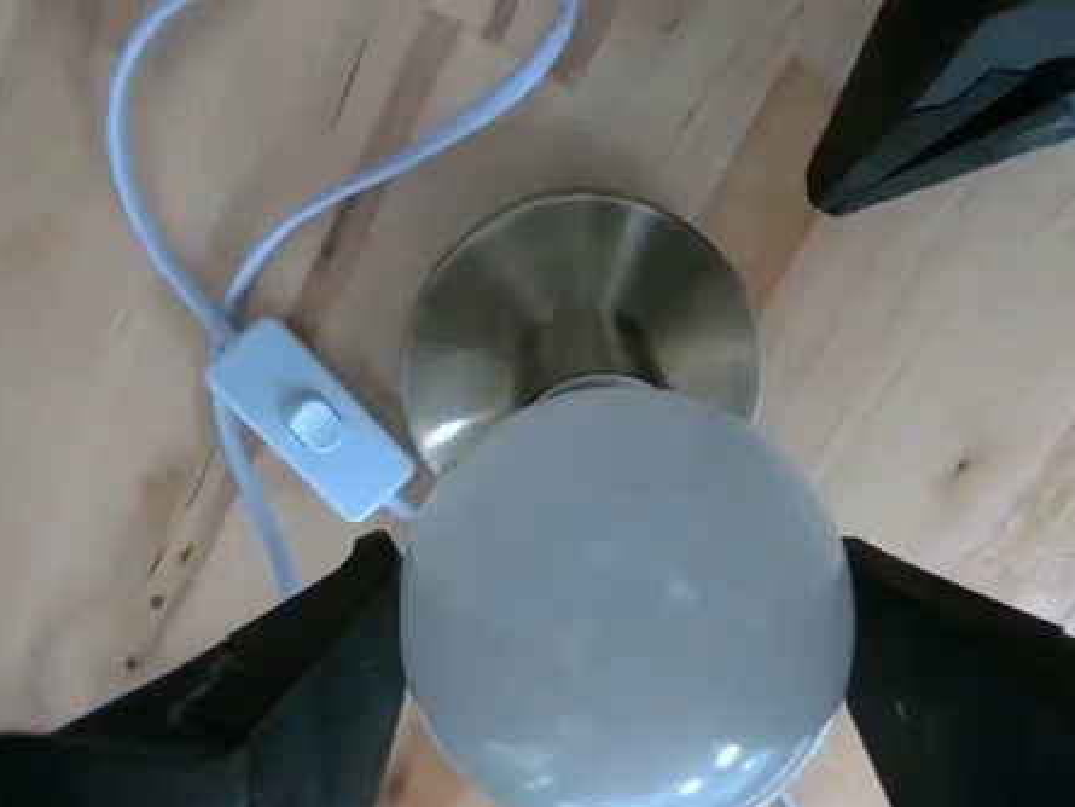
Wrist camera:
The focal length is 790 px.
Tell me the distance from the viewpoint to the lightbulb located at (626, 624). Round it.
8 cm.

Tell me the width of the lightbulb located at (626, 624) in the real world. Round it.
5 cm.

